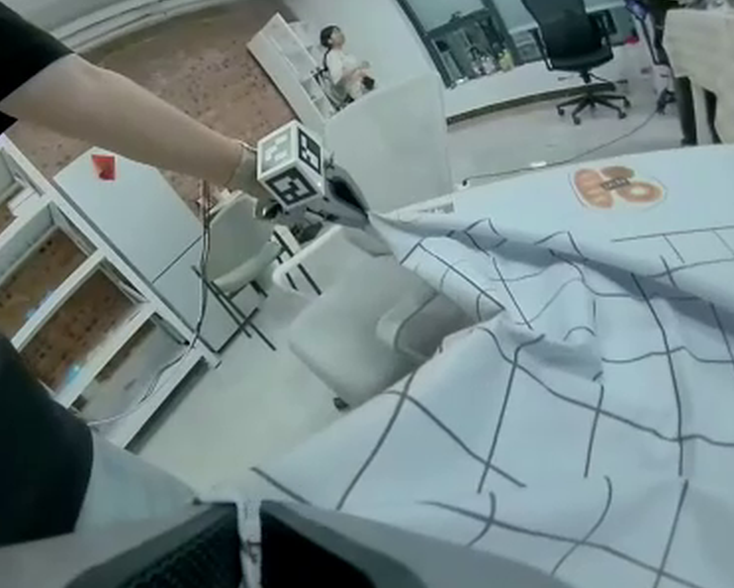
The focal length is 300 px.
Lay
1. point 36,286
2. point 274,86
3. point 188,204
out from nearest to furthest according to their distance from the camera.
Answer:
point 36,286
point 188,204
point 274,86

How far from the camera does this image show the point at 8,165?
86.3 cm

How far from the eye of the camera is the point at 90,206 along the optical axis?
1.139m

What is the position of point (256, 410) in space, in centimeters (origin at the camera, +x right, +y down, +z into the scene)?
(-51.5, 56.4, 130.4)

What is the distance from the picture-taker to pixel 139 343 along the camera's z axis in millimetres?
1829

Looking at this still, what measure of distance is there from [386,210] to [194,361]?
4.927ft

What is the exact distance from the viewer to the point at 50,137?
1.261 m

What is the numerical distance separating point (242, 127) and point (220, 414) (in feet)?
8.511

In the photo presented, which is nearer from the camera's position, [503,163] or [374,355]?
[374,355]

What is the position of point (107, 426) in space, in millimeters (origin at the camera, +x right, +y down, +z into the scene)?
(-1642, 831, 1310)

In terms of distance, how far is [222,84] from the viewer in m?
2.424

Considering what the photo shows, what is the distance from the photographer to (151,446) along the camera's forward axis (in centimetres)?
130.6

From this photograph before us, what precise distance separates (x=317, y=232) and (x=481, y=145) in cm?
163.9

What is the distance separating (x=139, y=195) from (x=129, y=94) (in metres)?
1.523

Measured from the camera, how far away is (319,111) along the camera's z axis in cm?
303.7

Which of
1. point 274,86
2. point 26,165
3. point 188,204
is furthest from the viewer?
point 274,86

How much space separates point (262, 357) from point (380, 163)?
1.274 meters

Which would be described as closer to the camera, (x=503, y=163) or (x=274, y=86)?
(x=503, y=163)

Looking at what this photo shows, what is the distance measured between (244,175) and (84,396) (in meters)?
2.288

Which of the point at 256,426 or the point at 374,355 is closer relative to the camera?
the point at 374,355

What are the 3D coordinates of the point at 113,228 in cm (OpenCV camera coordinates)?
(-130.8, -43.6, 124.9)

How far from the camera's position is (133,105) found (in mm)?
263

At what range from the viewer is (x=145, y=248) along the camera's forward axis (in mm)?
1396
